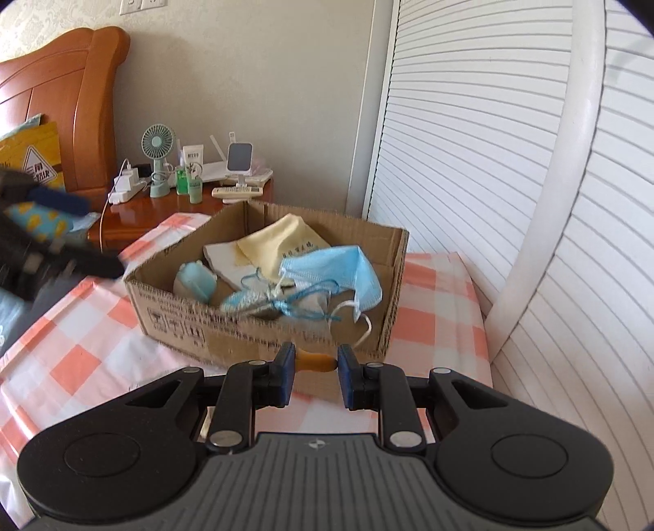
Which one is more distant from the lens: the point at (416,349) or the point at (359,230)?
the point at (359,230)

Find which of the point at (564,179) and the point at (203,60) lies farther from the camera.
the point at (203,60)

What depth would a depth sensor at the camera report for the point at (502,400)? (Unit: centimeters)
about 6.8 cm

